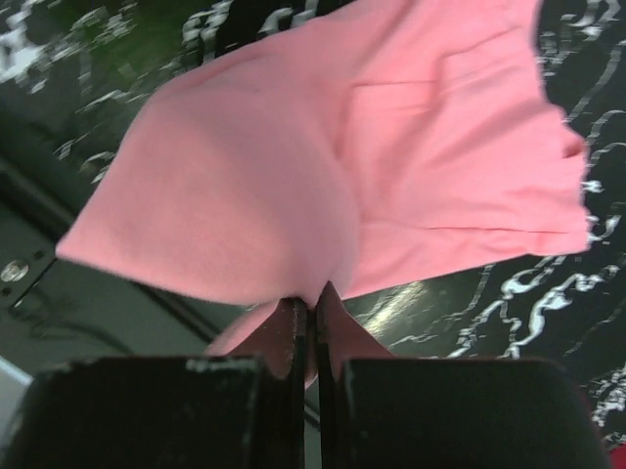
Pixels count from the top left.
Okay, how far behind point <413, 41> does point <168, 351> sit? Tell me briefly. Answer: Just about 4.5cm.
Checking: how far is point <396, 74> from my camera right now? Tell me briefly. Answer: That's 28.4cm.
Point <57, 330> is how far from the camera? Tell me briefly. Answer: Roughly 30.9cm.
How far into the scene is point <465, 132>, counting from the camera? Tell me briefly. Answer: Depth: 29.3cm.
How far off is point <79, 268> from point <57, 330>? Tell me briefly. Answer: Roughly 5.7cm.
